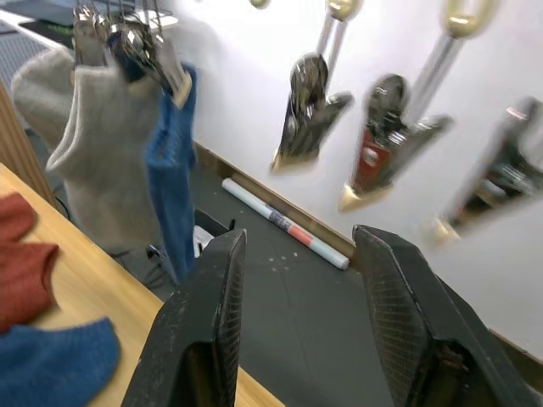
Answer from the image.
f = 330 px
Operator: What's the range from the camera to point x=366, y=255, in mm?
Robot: 96 mm
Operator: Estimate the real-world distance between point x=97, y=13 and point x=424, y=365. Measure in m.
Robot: 0.232 m
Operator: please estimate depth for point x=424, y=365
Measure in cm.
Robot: 6.1 cm
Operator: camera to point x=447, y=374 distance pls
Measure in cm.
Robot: 6.0 cm
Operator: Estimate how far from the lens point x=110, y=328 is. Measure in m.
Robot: 0.262 m
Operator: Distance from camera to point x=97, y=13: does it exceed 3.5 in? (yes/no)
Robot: yes
